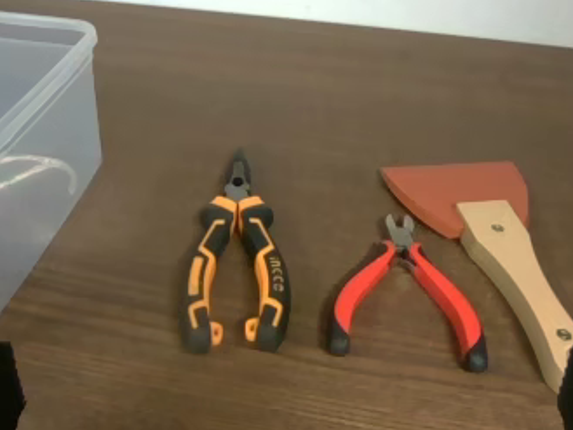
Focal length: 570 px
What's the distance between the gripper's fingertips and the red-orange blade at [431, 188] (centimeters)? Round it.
29cm
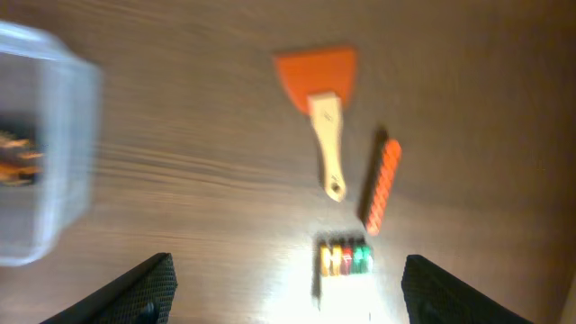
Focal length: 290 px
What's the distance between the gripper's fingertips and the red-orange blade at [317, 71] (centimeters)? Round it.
30cm
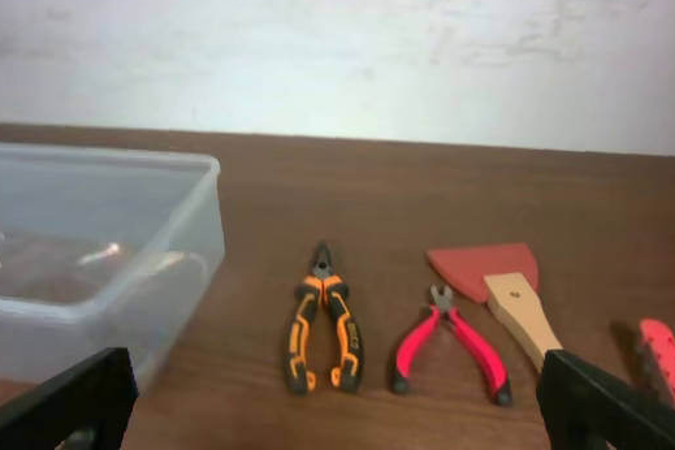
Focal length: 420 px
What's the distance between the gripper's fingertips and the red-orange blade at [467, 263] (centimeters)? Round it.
31cm
